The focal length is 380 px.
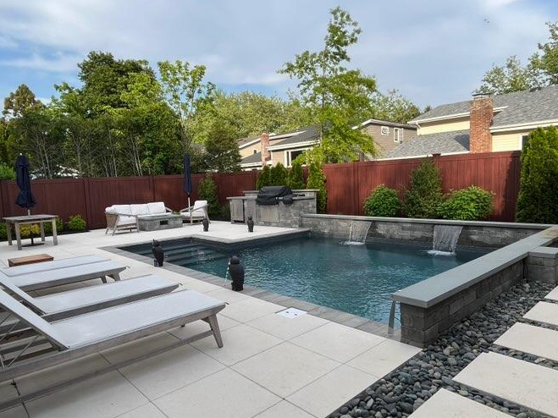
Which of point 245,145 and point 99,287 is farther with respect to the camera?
point 245,145

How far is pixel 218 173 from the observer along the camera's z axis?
15740 mm

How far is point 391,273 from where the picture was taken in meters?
6.47

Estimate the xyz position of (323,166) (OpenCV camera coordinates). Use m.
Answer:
(1.45, -1.41, 12.54)

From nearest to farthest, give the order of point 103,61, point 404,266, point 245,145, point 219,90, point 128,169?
1. point 404,266
2. point 128,169
3. point 103,61
4. point 245,145
5. point 219,90

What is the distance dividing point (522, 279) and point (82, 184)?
1285cm

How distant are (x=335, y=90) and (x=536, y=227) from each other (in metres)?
10.7

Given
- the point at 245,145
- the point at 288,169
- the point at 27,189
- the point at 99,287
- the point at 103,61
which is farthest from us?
the point at 245,145

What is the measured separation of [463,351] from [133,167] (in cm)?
1614

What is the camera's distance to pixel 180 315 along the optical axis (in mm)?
2958

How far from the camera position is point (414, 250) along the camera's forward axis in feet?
27.2

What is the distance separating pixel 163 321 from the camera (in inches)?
112

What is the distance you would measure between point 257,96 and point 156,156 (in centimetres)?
3073

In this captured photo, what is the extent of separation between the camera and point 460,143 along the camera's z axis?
714 inches

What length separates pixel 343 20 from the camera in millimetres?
16143

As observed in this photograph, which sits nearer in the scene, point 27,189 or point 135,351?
point 135,351

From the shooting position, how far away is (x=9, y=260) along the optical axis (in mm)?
5944

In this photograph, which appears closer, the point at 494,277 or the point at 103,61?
the point at 494,277

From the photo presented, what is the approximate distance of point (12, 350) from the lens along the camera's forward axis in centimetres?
264

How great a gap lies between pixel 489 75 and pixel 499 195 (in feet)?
87.9

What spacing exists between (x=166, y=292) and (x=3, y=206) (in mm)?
10569

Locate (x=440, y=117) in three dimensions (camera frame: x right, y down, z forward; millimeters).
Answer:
(8375, -4749, 19868)

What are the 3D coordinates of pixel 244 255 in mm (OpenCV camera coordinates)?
(-771, 1026, 8335)
